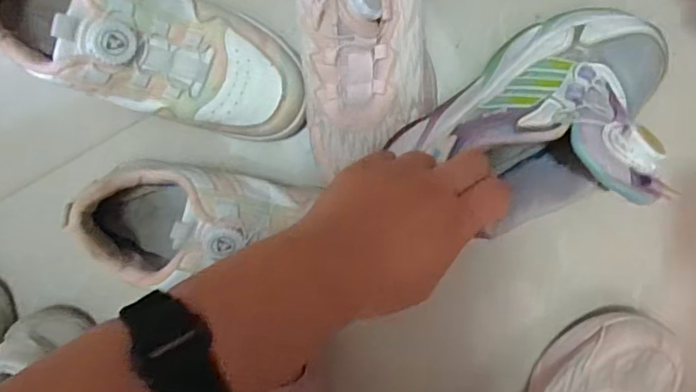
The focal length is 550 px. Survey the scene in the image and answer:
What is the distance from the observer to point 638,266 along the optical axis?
46.1cm

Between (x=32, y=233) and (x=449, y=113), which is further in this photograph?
(x=32, y=233)

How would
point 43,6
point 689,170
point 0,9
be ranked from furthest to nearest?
point 689,170
point 43,6
point 0,9

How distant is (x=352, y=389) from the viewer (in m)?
0.49

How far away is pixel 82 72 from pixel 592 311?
0.43m

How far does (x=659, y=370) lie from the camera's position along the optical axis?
16.28 inches

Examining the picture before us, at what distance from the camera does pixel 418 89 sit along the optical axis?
391mm

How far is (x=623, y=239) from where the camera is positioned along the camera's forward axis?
1.512ft

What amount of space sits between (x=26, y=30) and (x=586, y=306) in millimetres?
493

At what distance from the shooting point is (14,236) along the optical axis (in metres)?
0.47

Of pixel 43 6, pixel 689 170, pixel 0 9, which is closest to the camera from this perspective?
pixel 0 9

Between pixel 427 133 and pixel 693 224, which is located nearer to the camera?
pixel 427 133

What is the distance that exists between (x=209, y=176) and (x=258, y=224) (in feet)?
0.16

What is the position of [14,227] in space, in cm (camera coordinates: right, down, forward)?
(-27.8, 2.4, 47.4)

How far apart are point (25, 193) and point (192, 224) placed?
0.19 m

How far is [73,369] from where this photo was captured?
8.66 inches

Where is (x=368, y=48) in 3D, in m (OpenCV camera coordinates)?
(0.015, -0.105, 0.379)

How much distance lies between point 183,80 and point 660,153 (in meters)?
0.32

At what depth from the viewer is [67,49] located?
353 mm

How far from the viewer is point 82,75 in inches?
14.26

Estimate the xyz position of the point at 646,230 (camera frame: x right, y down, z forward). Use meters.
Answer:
(0.254, 0.028, 0.459)

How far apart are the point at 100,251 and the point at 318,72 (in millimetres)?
193
